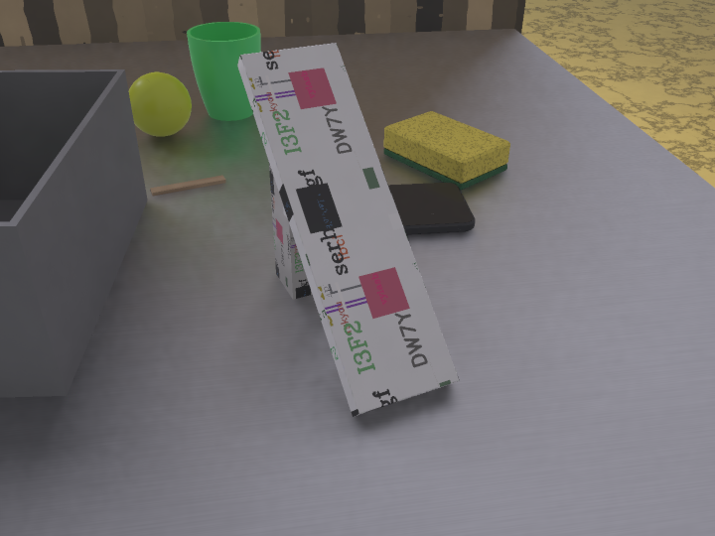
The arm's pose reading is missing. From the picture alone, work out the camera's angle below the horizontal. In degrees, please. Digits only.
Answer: 34
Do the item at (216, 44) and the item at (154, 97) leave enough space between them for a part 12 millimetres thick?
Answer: Yes
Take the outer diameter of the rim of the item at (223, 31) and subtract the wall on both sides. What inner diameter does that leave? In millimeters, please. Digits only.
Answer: 68
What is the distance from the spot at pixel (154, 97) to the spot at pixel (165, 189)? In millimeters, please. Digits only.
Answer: 114
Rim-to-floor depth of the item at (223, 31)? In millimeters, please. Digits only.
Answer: 84
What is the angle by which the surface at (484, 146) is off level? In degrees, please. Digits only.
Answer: 2
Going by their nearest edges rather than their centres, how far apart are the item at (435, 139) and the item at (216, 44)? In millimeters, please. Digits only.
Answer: 161
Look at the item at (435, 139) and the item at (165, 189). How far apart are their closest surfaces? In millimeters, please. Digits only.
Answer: 157
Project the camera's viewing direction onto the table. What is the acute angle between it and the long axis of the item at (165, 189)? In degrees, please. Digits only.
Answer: 65
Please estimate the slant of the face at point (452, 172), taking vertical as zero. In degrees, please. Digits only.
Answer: 2
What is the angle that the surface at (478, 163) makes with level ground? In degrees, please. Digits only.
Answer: 89
